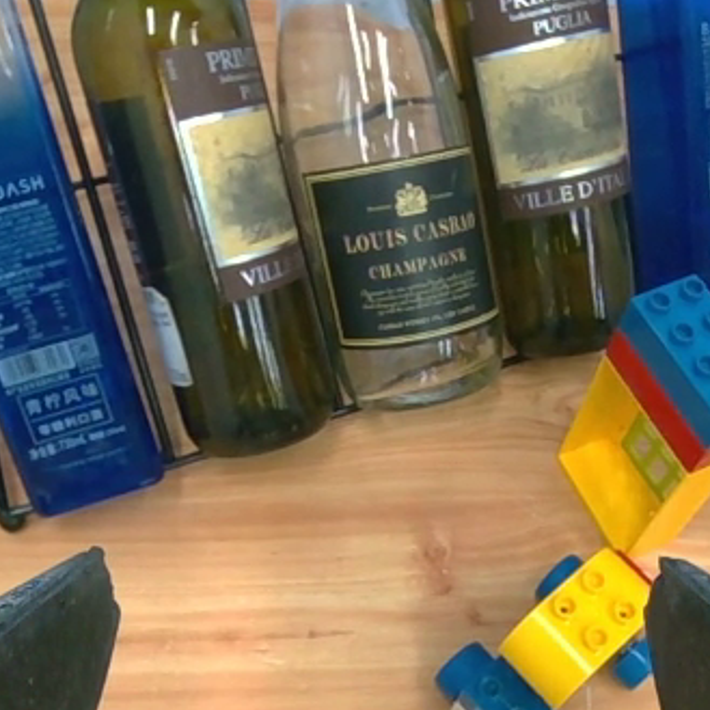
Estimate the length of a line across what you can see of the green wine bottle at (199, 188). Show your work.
Actual span ≈ 7.1 cm
Endpoints: (121, 212), (283, 164)
Span in pixels = √((283 − 121)² + (212 − 164)²) = 169 px
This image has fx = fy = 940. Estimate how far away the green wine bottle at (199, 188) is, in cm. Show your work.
Distance from the camera = focal length × actual span ÷ span in pixels = 940 × 7.1 ÷ 169 = 39.5 cm
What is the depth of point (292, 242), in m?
0.409
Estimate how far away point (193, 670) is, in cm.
42.1
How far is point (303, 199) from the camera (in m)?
0.413
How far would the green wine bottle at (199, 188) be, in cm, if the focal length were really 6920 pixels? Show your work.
Distance from the camera = focal length × actual span ÷ span in pixels = 6920 × 7.1 ÷ 169 = 290.7 cm
